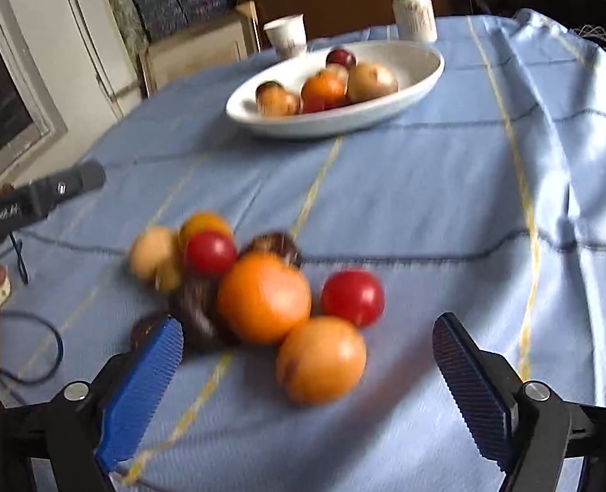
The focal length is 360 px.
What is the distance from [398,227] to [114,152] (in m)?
0.500

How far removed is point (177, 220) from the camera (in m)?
0.306

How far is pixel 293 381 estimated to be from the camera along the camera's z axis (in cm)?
14.3

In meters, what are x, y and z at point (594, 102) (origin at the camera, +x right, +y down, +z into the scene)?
(0.284, -0.134, 0.241)

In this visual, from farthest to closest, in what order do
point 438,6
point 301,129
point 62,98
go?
1. point 62,98
2. point 438,6
3. point 301,129

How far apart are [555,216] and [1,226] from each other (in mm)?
306

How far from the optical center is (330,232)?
24.0 centimetres

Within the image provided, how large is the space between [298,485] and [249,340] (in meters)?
0.072

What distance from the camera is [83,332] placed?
22.9cm

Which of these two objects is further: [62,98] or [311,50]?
[62,98]

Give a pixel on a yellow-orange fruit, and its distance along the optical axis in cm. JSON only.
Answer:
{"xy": [322, 367], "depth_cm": 14.2}

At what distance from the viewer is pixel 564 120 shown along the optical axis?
0.248 m

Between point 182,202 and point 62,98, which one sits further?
point 62,98

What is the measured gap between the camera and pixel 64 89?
1204mm

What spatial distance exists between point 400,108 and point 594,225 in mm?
203

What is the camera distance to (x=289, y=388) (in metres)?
0.145

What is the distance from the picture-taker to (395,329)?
0.562 ft

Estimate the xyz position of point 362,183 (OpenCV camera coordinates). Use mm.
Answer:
(45, -48, 269)
